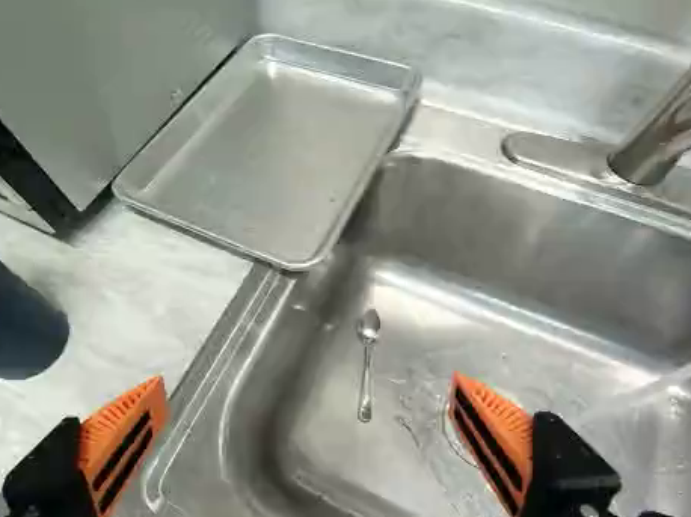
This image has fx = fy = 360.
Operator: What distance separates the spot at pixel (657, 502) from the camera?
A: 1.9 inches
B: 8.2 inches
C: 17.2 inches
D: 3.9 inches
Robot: C
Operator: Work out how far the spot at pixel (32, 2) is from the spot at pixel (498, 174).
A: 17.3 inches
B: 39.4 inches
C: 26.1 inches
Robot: A
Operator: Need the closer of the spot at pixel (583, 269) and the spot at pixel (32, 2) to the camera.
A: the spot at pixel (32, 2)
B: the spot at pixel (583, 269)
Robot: A
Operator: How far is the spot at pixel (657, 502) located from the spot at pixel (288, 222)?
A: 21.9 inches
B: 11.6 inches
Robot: A
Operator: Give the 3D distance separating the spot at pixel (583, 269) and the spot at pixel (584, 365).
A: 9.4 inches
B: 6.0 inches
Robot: B
